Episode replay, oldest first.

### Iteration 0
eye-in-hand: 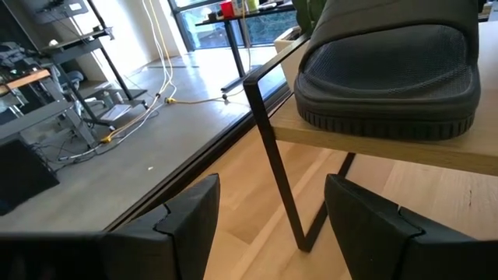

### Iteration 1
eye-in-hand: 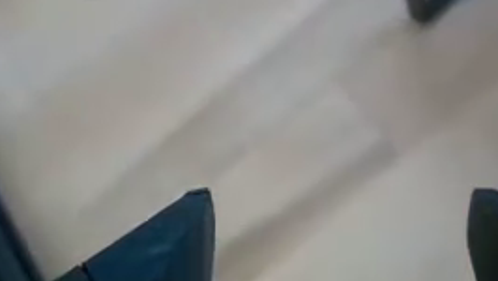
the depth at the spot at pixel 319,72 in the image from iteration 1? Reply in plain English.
Looking through the camera, the spot at pixel 319,72 in the image from iteration 1 is about 0.9 feet away.
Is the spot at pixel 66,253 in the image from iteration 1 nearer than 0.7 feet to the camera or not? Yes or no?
No.
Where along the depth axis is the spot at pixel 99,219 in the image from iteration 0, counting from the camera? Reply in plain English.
Relative to the camera, the spot at pixel 99,219 in the image from iteration 0 sits at a depth of 5.4 feet.
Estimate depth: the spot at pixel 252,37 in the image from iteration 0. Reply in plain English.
Measured from the camera, the spot at pixel 252,37 in the image from iteration 0 is 11.5 feet away.
